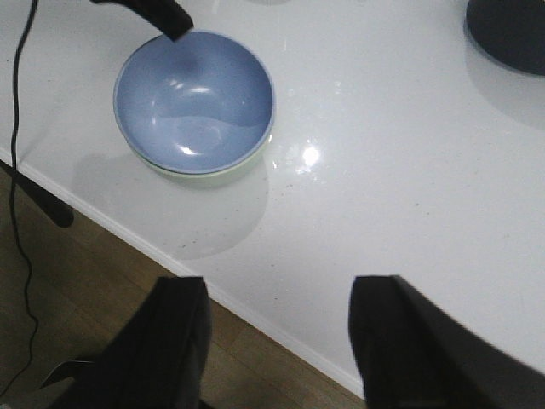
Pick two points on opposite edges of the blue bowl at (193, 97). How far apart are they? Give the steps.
Real size ≈ 13.5 cm
Edge pixels: (114, 103), (273, 103)
Size in pixels = 273 − 114 = 159 px
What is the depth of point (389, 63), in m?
0.476
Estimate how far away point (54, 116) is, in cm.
44.4
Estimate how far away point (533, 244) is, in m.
0.374
